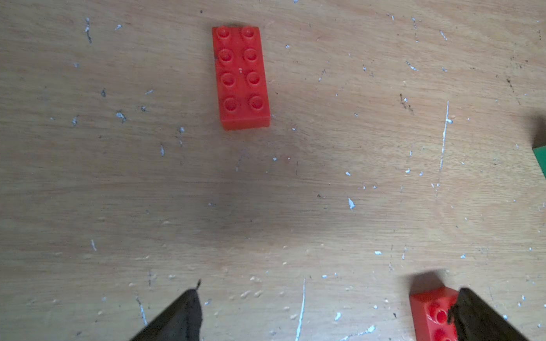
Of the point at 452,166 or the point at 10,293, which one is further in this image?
the point at 452,166

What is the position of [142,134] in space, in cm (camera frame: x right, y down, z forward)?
(-8.3, -2.3, 19.1)

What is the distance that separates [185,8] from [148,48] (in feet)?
0.133

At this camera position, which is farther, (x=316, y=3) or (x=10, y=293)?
(x=316, y=3)

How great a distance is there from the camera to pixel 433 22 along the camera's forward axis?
0.219 meters

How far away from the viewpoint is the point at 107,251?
0.180 meters

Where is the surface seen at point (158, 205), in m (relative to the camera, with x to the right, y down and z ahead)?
(-0.070, 0.020, 0.185)

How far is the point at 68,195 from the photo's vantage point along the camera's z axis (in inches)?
7.25

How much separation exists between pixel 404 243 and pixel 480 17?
0.229 meters

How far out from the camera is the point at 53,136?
18.9 centimetres

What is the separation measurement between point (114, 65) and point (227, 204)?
11.7 centimetres

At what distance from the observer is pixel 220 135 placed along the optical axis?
0.635ft

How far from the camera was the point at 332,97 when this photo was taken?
7.95 inches

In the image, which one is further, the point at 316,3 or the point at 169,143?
the point at 316,3

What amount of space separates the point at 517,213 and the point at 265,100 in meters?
0.230

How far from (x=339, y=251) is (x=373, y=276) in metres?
0.030

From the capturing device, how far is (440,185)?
0.641ft

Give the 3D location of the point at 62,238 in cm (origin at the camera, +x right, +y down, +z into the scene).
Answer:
(-11.9, 3.6, 18.1)

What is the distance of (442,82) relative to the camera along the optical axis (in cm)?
21.0

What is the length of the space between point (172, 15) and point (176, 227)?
143mm

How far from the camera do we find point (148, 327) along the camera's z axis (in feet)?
0.280
